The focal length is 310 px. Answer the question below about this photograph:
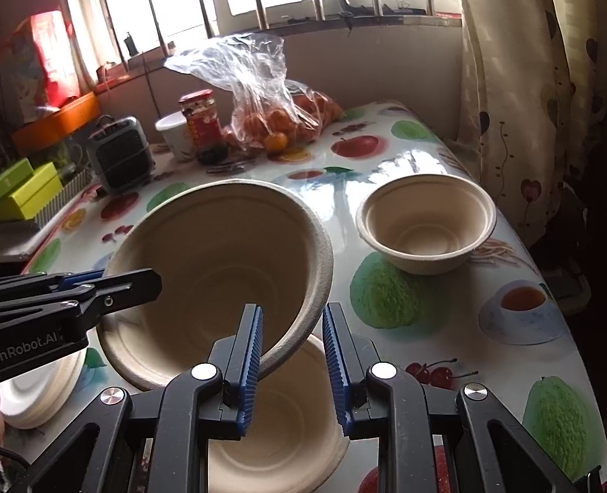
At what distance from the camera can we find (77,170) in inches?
25.14

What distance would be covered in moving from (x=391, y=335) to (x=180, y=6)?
2.788ft

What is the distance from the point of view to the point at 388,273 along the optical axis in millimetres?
279

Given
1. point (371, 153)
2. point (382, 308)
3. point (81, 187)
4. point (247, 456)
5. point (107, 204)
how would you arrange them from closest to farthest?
point (247, 456)
point (382, 308)
point (371, 153)
point (107, 204)
point (81, 187)

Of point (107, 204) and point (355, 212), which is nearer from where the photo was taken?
point (355, 212)

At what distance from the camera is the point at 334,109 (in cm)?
57.7

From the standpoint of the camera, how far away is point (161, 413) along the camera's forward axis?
2.37 inches

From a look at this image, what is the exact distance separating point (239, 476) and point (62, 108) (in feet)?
2.849

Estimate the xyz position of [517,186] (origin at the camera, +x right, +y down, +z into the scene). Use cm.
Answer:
(38.7, -10.2, 44.4)

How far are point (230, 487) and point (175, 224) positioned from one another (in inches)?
6.92

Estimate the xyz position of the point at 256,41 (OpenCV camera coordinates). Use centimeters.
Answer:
(-8.8, -40.4, 50.1)

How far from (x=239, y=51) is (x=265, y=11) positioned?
209 millimetres

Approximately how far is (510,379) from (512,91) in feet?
1.521

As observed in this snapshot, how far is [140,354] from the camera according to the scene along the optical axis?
0.134m

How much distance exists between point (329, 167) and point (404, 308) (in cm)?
27.4

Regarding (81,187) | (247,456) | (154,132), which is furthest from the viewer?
(154,132)

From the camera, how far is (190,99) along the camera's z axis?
460 millimetres

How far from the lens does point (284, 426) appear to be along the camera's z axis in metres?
0.187

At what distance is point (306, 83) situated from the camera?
2.161ft

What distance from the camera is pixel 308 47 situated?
60.8cm

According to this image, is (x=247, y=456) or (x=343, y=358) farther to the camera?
(x=247, y=456)

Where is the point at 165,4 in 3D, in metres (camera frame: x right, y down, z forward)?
(-0.353, -0.628, 0.548)

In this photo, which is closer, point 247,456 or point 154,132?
point 247,456
